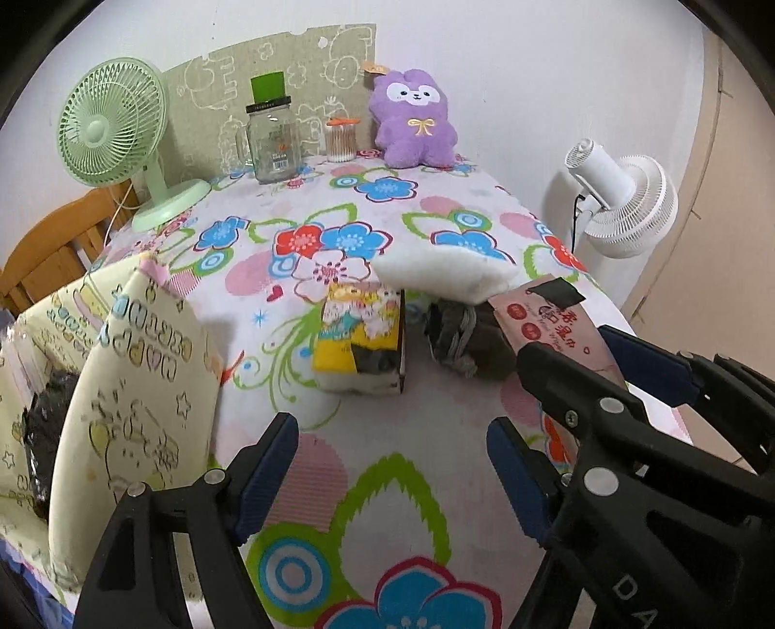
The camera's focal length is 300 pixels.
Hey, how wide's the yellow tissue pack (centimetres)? About 5.0 centimeters, judging by the image.
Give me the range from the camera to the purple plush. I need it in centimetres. Maybe 37.2 centimeters.
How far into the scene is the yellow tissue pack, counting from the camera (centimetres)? Maybe 16.4 centimeters.
